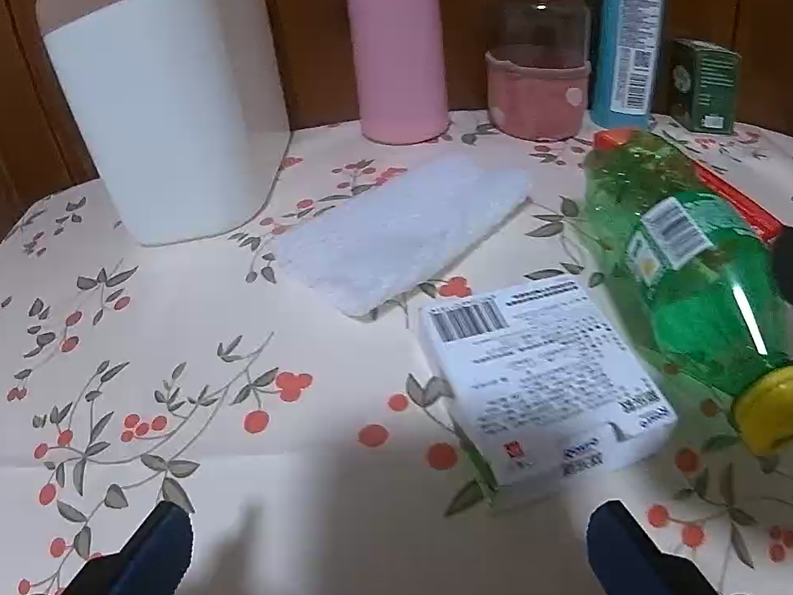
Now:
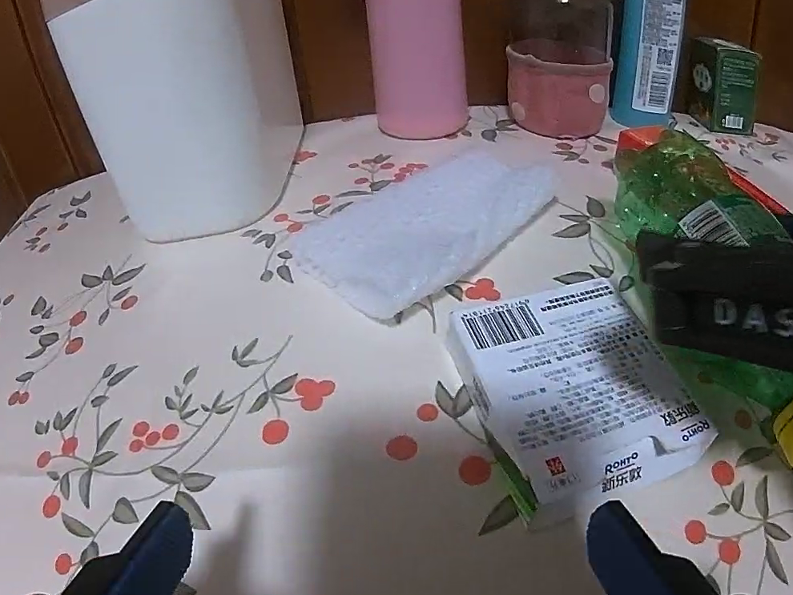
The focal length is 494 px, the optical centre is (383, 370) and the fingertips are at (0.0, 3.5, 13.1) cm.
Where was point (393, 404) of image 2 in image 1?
[366, 395]
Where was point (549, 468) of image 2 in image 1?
[508, 451]
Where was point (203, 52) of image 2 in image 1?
[191, 65]
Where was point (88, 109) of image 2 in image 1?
[82, 119]
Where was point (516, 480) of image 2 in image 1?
[479, 464]
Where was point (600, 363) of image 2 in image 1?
[561, 354]
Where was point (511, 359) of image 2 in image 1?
[475, 350]
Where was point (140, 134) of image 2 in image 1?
[133, 143]
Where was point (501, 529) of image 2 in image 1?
[465, 511]
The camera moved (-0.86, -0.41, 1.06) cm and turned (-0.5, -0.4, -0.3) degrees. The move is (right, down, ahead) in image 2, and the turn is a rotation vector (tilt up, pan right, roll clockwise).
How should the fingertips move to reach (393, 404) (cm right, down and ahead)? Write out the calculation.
Match in image 1: (366, 395)
Lens distortion: small
Without the rotation = (366, 395) rotated by (0.5, 0.4, 0.3) degrees = (369, 391)
Shift in x = 369 − 393 = -24 px
Pixels from centre = 369 − 383 = -14 px
Depth = (focal length × move right − pixels from centre × move ahead) / shift = (494 × (-0.86) − (-14) × 1.06) / (-24) = (-424.84 − (-14.84)) / (-24) = -410 / (-24) = 17.1 cm
Right of the camera = (x − centre x) × depth / focal length = (393 − 383) × 17.1 / 494 = 0.3 cm
Down from the camera = (y − centre y) × depth / focal length = (404 − 370) × 17.1 / 494 = 1.2 cm
From the fingertips = (right, down, depth) − fingertips = (0.3, 1.2, 17.1) − (0.0, 3.5, 13.1) = (0.3, -2.3, 4.0) cm
Between the fingers? no
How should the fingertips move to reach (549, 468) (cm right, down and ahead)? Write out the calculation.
Match in image 1: (508, 451)
Lens distortion: too large to triangulate
Estimated depth ≈ 13.1 cm
Right of the camera ≈ 4.7 cm
Down from the camera ≈ 2.7 cm
From the fingertips = (right, down, depth) − fingertips = (4.7, 2.7, 13.1) − (0.0, 3.5, 13.1) = (4.7, -0.8, 0.0) cm
Between the fingers? maybe
